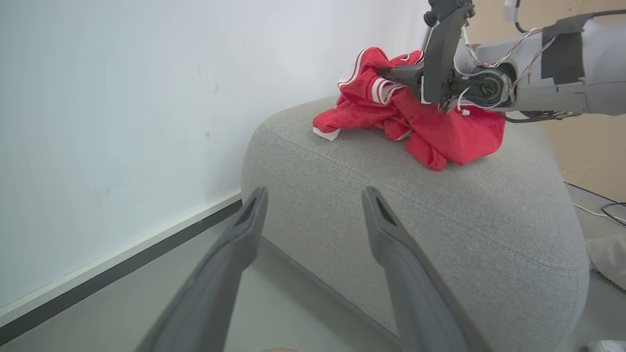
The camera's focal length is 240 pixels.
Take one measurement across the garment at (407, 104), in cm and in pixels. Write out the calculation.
Real size ≈ 26.2 cm
Opposite edges: (338, 85), (503, 131)
Size in pixels = √((503 - 338)² + (131 - 85)²) = 171 px
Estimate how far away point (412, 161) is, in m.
0.346
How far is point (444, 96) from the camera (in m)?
0.271
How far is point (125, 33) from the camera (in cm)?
32.4
